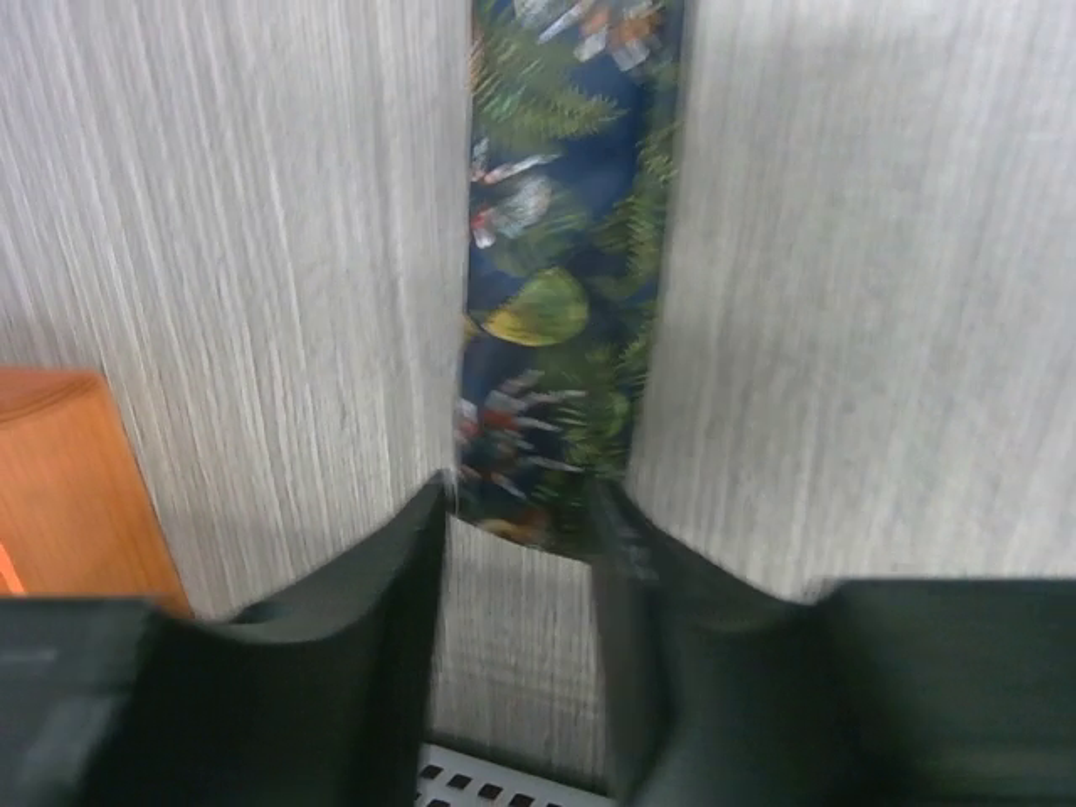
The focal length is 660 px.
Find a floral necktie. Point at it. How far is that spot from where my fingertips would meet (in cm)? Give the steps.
Where the fingertips would meet: pixel (524, 488), depth: about 14.9 cm
Floral necktie: pixel (562, 253), depth: about 13.3 cm
Forward = object depth - fingertip depth = 13.3 - 14.9 = -1.6 cm
Right of the fingertips: about 0.8 cm
Down from the fingertips: about -4.9 cm
Distance = sqrt(forward^2 + right^2 + down^2) = sqrt((-1.6)^2 + 0.8^2 + (-4.9)^2) = 5.2 cm
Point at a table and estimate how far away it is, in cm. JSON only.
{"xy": [219, 219], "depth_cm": 18.1}
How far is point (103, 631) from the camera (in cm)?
3.3
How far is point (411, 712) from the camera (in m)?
0.094
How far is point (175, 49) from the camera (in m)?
0.166
